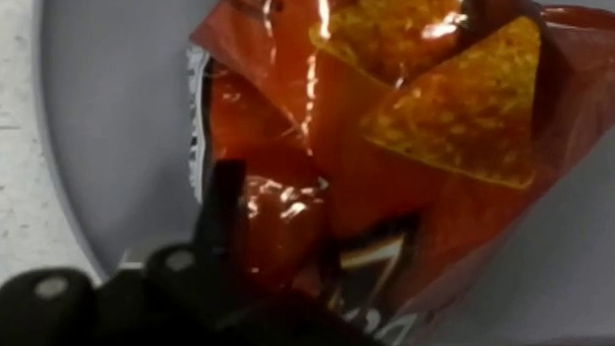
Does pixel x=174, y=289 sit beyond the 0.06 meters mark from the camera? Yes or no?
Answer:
Yes
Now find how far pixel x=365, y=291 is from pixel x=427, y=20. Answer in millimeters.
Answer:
Approximately 62 millimeters
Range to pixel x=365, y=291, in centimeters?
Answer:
Approximately 16.8 centimeters
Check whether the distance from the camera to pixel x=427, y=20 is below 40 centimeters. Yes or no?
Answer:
Yes
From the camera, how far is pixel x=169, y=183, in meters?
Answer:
Approximately 0.225 meters
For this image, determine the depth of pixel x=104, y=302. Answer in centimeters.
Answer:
Approximately 11.3 centimeters
